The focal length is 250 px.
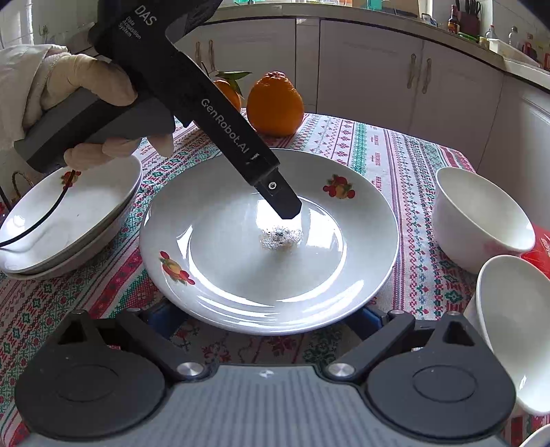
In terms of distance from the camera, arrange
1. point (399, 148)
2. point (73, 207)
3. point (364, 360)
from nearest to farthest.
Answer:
point (364, 360) → point (73, 207) → point (399, 148)

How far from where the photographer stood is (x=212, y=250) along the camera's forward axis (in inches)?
6.57

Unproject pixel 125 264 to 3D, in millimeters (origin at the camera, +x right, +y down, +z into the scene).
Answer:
(-111, 23, 179)

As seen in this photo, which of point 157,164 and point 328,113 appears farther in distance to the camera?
point 328,113

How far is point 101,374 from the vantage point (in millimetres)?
47

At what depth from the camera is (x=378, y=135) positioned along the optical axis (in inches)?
14.39

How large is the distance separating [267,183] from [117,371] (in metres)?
0.12

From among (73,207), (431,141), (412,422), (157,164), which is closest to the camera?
(412,422)

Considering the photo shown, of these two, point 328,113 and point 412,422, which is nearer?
point 412,422

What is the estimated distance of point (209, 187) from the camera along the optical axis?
19.3 cm

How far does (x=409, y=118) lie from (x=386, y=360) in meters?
1.03

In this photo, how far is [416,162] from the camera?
0.998ft

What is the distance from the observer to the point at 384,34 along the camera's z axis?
0.61m

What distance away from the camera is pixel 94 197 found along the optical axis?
0.22 m

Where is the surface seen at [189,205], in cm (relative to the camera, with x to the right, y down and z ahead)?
(-5.6, -2.2, 18.1)

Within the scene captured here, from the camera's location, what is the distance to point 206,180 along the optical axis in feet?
0.63

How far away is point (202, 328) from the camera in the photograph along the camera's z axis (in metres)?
0.14

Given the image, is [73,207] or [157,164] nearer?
[73,207]

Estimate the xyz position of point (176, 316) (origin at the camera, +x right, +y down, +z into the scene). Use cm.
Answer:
(-4.2, 3.8, 11.2)

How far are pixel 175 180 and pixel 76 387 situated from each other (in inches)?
6.27

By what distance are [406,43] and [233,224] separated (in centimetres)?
94.3

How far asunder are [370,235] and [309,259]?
43 mm

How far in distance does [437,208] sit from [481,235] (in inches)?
1.99
